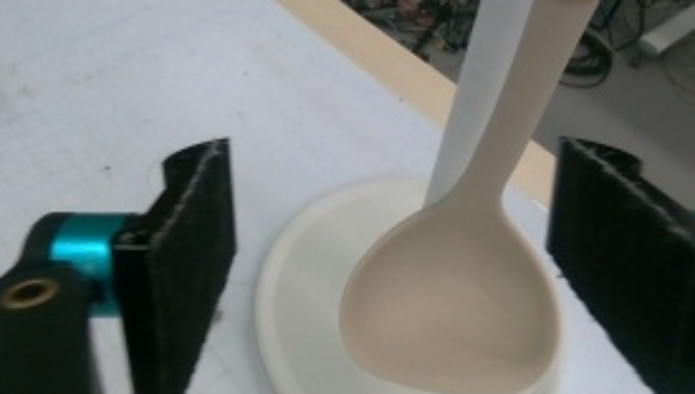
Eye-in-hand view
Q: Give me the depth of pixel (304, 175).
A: 17.4 in
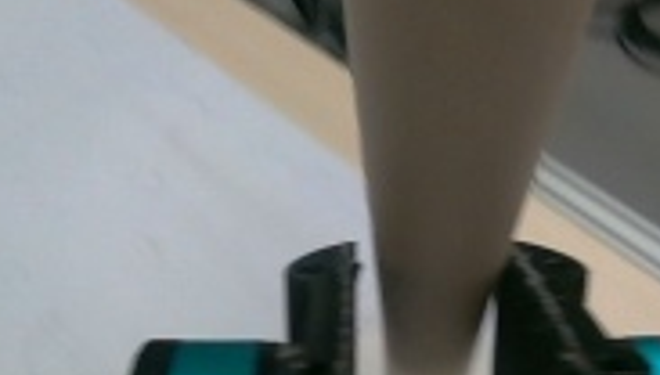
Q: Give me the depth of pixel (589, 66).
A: 57.9 in
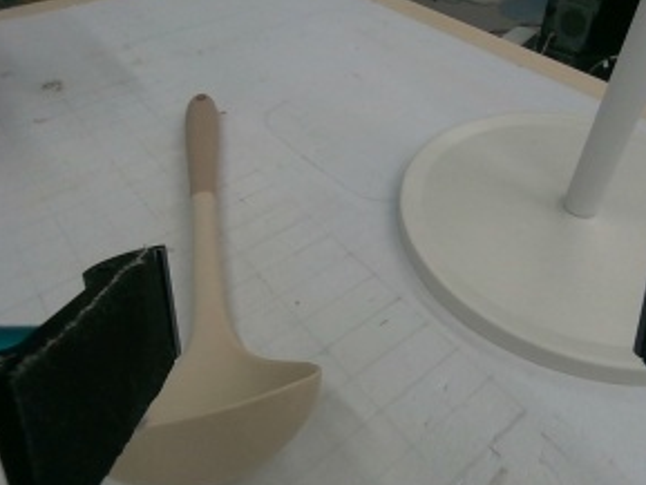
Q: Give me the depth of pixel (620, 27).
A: 56.1 in
